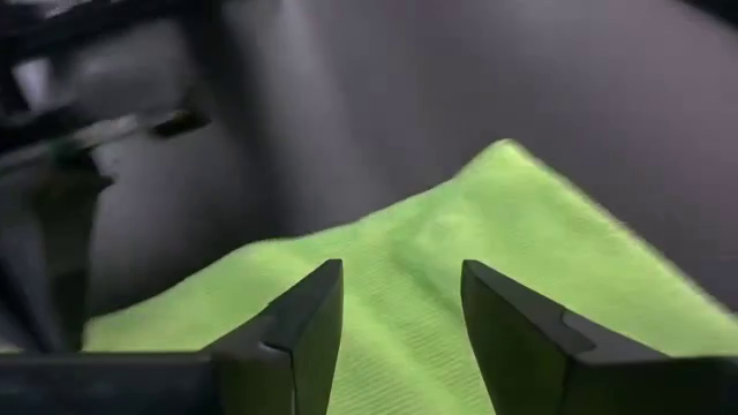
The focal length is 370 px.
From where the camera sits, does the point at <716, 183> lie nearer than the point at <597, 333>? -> no
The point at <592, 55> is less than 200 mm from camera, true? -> no
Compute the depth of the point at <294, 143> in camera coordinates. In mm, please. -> 230 mm
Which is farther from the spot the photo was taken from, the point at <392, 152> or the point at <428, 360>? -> the point at <392, 152>
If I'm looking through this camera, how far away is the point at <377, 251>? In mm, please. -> 178 mm
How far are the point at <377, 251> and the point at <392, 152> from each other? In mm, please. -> 64 mm
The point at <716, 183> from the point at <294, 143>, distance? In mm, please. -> 218 mm
